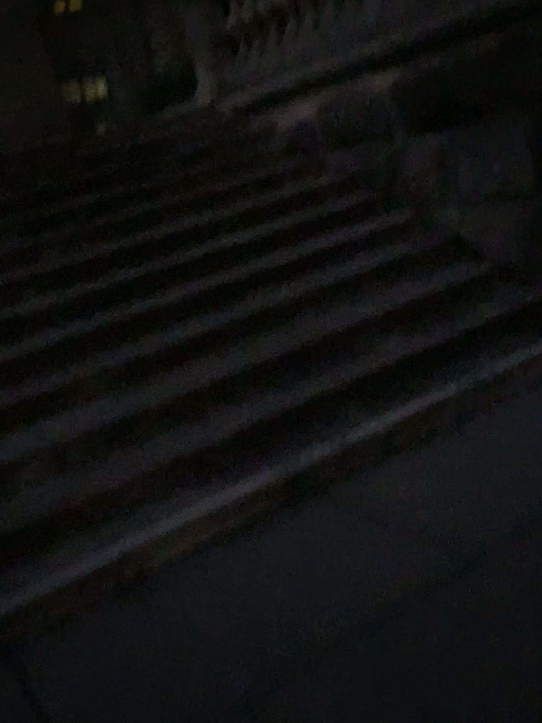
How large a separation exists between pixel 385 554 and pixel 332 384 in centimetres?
119

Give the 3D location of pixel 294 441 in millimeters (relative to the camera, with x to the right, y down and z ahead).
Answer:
(101, 346, 3515)

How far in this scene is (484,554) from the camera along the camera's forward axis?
2504mm

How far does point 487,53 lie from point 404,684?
3.33m

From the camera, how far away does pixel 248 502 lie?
316 centimetres

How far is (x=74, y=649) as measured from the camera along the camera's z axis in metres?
2.52

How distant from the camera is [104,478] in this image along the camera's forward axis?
10.6ft

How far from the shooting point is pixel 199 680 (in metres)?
2.24

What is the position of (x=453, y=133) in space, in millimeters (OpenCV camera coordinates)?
(1063, -1326, 4687)

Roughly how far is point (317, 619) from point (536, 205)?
2.82 metres

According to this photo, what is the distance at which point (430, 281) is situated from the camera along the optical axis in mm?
4402

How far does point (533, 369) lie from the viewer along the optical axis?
12.4ft

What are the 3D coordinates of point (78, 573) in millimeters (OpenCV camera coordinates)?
(-679, 748, 2824)

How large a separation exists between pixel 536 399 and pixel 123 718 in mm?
2252

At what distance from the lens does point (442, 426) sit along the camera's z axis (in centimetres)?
353

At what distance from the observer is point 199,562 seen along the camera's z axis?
112 inches
